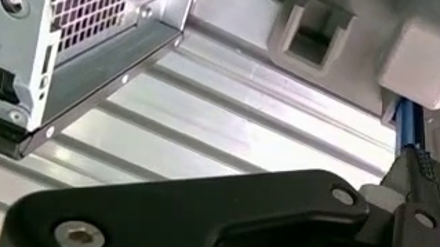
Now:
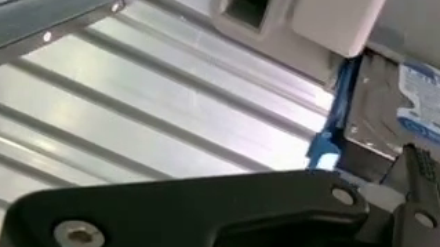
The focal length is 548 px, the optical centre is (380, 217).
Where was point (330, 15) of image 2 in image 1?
[419, 73]
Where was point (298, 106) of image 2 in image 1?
[347, 135]
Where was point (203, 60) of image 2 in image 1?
[257, 90]
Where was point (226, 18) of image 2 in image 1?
[288, 55]
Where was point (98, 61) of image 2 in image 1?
[154, 91]
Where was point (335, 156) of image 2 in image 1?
hidden
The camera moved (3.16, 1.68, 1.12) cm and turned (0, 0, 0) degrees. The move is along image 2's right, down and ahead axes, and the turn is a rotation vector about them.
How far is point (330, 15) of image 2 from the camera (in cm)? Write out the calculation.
In image 1: (419, 73)
Lens distortion: small
With the camera's turn undone = (419, 73) rotated by (0, 0, 0) degrees = (419, 73)
Shift in x = 419 - 330 = 89 px
Pixels from centre = 419 - 380 = 39 px
Depth = (focal length · move right - pixels from centre · move ahead) / shift = (548 · 3.16 - 39 · 1.12) / 89 = (1731.68 - 43.68) / 89 = 1688 / 89 = 19.0 cm
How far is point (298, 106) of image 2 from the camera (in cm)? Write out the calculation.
In image 1: (347, 135)
Lens distortion: small
With the camera's turn undone = (347, 135) rotated by (0, 0, 0) degrees = (347, 135)
Shift in x = 347 - 298 = 49 px
Pixels from centre = 347 - 380 = -33 px
Depth = (focal length · move right - pixels from centre · move ahead) / shift = (548 · 3.16 - (-33) · 1.12) / 49 = (1731.68 - (-36.96)) / 49 = 1768.64 / 49 = 36.1 cm
